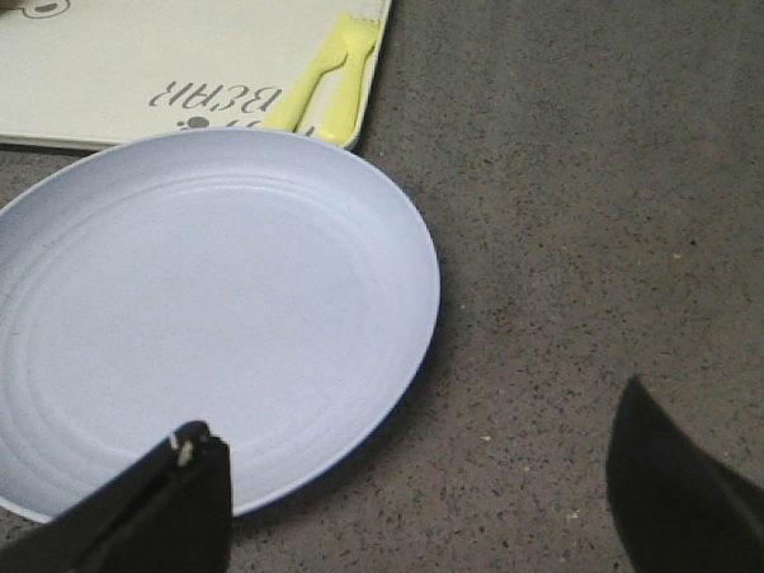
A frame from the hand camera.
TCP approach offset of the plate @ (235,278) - 0.206 metres.
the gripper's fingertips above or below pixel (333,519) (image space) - Above.
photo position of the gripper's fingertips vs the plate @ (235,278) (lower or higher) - Lower.
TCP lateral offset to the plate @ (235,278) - 0.091 metres left.
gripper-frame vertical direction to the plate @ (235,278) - Down.
